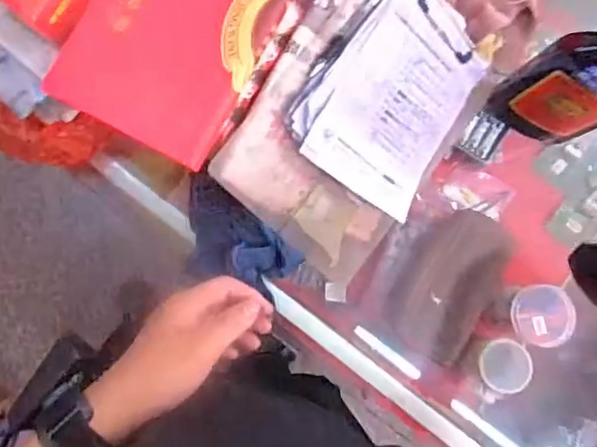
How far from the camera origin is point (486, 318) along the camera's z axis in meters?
0.877

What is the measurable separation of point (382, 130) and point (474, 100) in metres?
0.141

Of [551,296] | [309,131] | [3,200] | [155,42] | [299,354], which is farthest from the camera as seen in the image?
[3,200]

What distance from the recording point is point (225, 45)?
0.488 metres

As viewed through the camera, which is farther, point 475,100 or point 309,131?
point 475,100

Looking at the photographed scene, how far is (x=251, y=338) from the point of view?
0.440 meters

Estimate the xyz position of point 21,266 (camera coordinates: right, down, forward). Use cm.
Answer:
(-70.8, 11.0, 136.9)

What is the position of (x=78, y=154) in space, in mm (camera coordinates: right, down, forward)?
(-241, -76, 585)

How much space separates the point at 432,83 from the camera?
0.615m

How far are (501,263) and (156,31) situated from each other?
0.613 m

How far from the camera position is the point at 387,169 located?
2.011 feet

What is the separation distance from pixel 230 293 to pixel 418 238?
0.515 metres

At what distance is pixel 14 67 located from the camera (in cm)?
53.4

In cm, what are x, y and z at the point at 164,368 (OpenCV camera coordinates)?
(-9.3, 9.8, 38.2)

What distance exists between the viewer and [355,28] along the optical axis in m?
0.554

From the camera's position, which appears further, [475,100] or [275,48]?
[475,100]

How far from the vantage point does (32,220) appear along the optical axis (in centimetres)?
135.8

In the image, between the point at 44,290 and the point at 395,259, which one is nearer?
the point at 395,259

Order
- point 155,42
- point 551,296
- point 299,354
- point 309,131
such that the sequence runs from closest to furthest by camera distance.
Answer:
point 155,42 → point 309,131 → point 299,354 → point 551,296

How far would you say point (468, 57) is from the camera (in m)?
0.635

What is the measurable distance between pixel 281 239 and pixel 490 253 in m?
0.413

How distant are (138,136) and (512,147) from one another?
66.1cm

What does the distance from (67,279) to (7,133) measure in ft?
2.981
